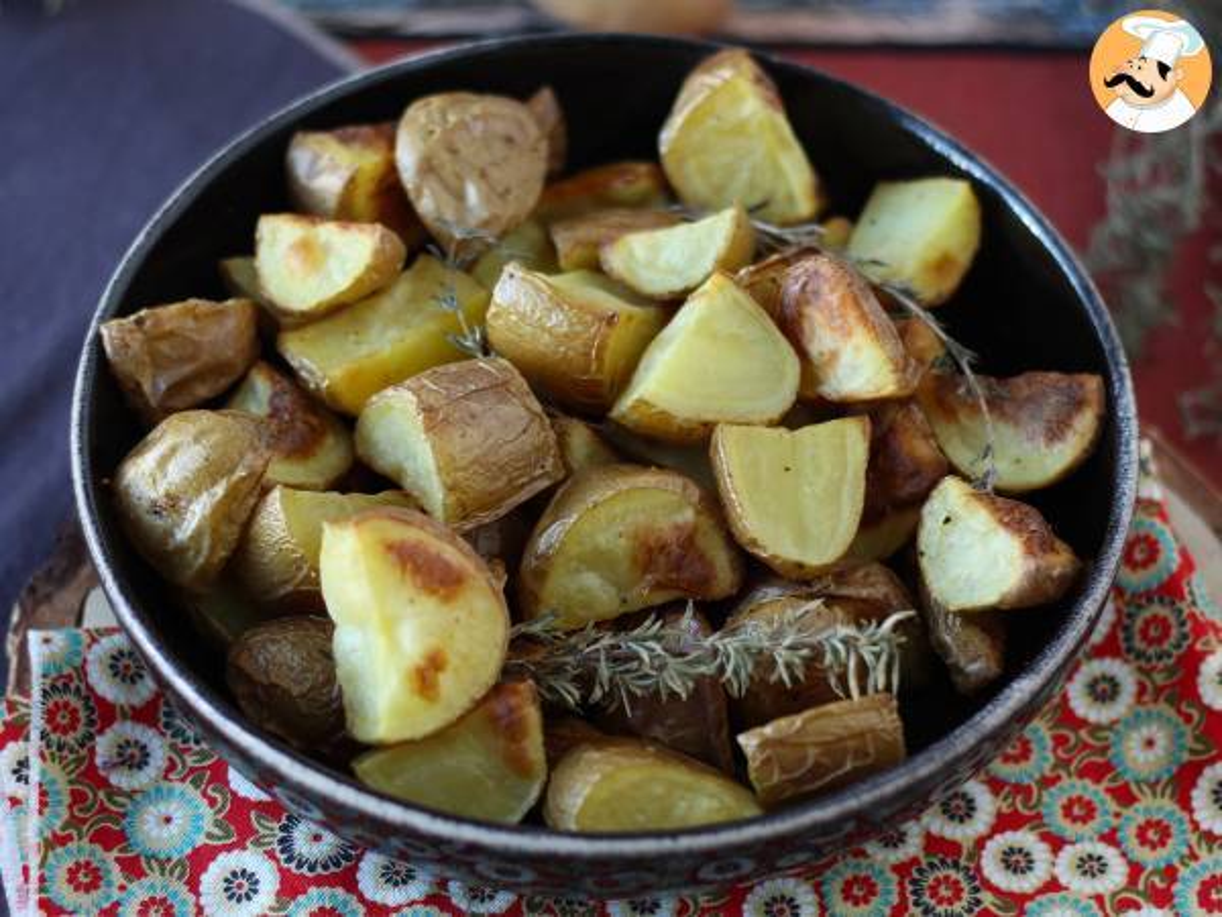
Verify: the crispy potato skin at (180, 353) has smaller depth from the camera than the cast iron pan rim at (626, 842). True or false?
false
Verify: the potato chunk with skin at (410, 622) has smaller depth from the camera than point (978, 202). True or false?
true
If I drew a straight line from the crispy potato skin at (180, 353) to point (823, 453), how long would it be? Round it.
They're about 17 cm apart.
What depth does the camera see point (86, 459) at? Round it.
Approximately 57 cm.
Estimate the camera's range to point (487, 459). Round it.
I'd say 55 cm.
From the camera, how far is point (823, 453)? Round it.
56 cm from the camera.
